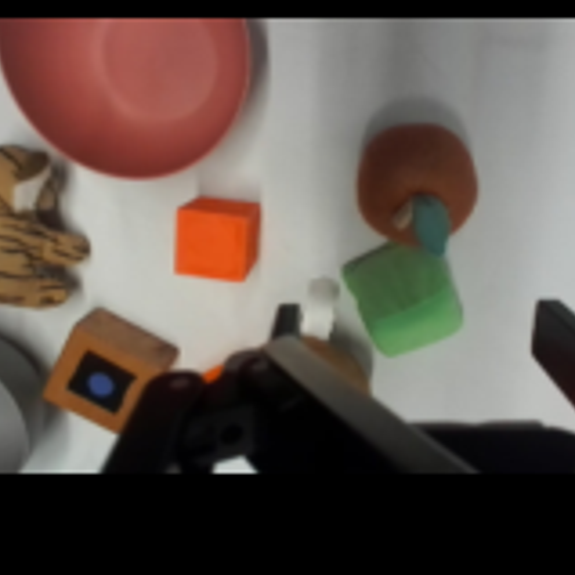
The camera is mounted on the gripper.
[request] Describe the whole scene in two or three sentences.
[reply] Several toys and blocks are spread over a white surface, along with a reddish-pink bowl and part of a grey round object. There is a bright orange block, a green block, a brown block with a blue dot, a striped animal figure and a round brownish-orange item with a leaf. Dark gripper parts cover some of the lower part of the view.
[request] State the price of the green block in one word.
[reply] Unknown
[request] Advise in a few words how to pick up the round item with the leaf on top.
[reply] Grip gently around its sides.
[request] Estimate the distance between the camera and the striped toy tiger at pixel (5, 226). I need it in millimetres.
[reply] 359 mm
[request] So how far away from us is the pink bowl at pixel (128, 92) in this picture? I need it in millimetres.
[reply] 358 mm
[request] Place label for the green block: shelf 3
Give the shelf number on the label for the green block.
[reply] Shelf 3
